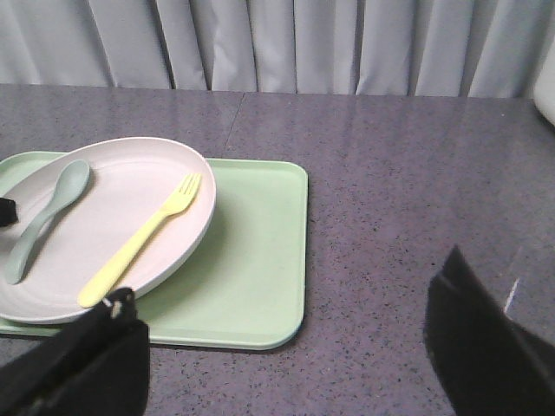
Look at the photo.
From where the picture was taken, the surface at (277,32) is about 69.2 cm away.
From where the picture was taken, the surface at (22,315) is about 34.1 cm away.
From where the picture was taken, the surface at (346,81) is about 72.2 cm away.
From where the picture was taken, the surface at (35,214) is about 45.7 cm away.
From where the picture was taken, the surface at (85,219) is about 45.4 cm away.
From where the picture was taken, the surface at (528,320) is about 35.0 cm away.
